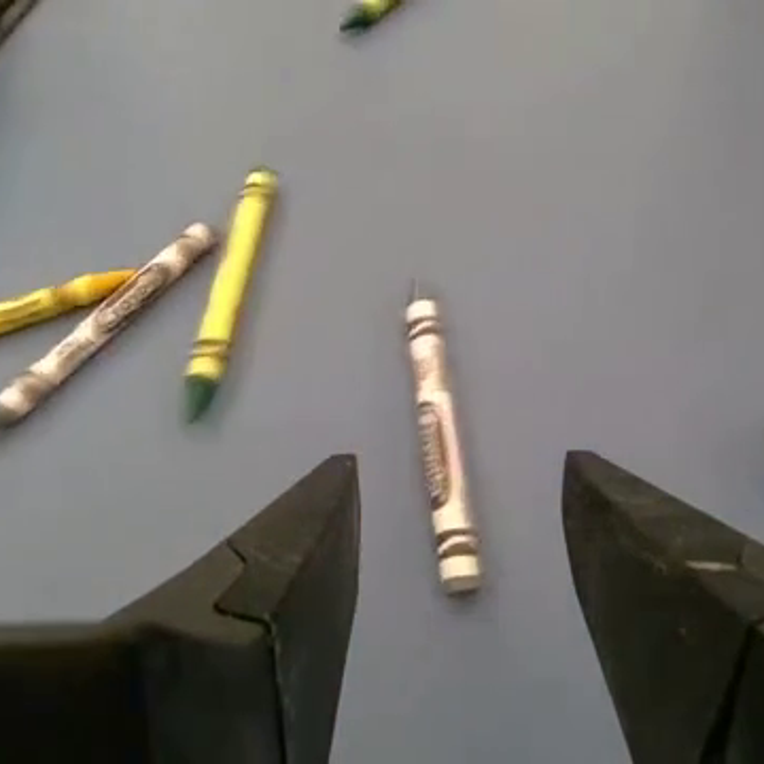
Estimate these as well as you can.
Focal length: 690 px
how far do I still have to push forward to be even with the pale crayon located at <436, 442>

The pale crayon located at <436, 442> is 5.7 cm ahead.

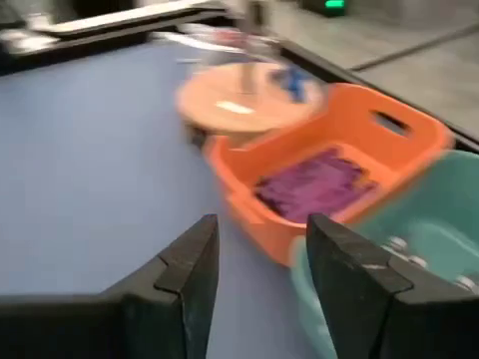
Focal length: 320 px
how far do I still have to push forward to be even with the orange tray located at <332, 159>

The orange tray located at <332, 159> is 17.3 cm ahead.

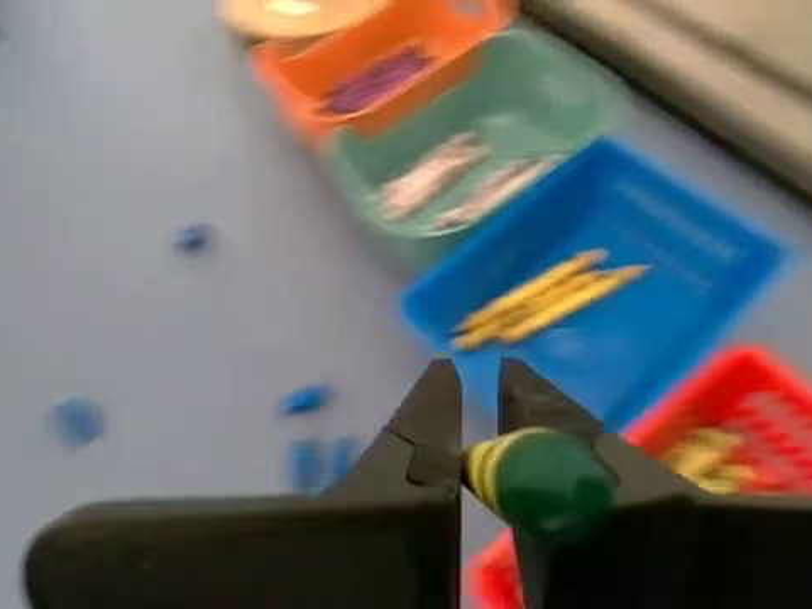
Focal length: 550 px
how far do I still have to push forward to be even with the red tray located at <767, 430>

The red tray located at <767, 430> is 10.5 cm ahead.

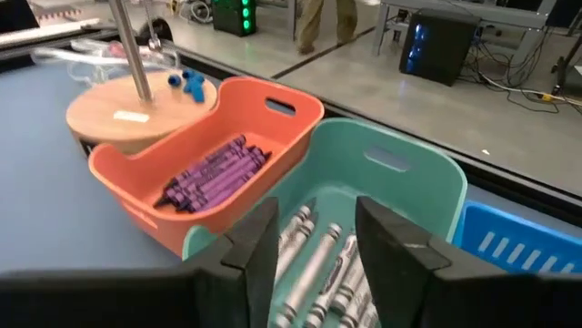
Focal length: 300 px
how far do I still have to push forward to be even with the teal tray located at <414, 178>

The teal tray located at <414, 178> is 9.1 cm ahead.

